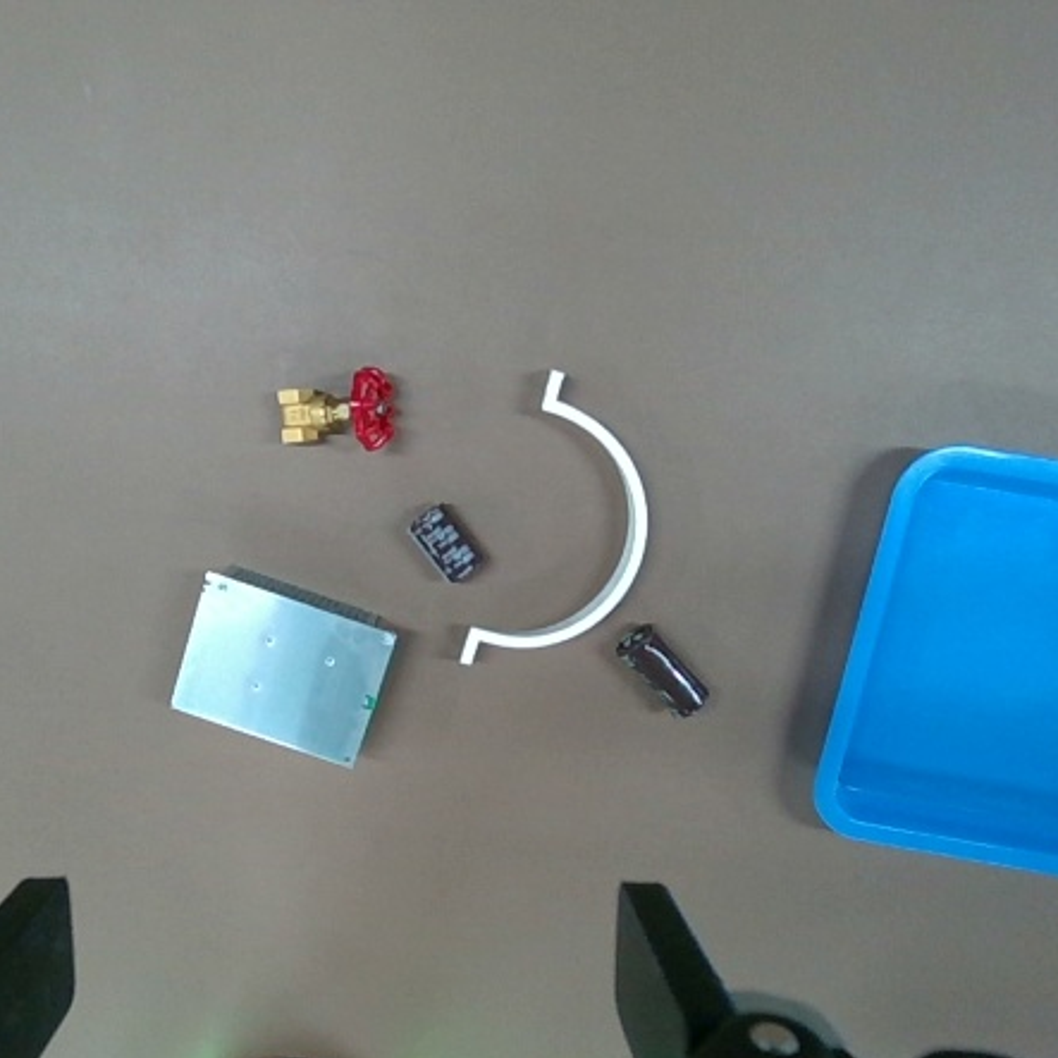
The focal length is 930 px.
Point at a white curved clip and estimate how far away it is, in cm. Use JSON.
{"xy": [533, 638], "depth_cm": 60.7}
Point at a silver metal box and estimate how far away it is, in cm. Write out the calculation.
Location: (285, 667)
Opposite edges: (191, 633), (377, 695)
Size in pixels = √((377 − 191)² + (695 − 633)²) = 196 px
Actual size ≈ 12.9 cm
Depth = focal length × actual size / size in pixels = 930 × 12.9 / 196 = 61.2 cm
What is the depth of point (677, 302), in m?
0.583
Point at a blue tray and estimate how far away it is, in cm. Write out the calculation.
Location: (997, 710)
Opposite edges: (982, 860), (1049, 462)
Size in pixels = √((1049 − 982)² + (860 − 462)²) = 404 px
Actual size ≈ 26.2 cm
Depth = focal length × actual size / size in pixels = 930 × 26.2 / 404 = 60.3 cm
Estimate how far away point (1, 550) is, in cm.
64.7
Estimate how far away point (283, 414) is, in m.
0.615
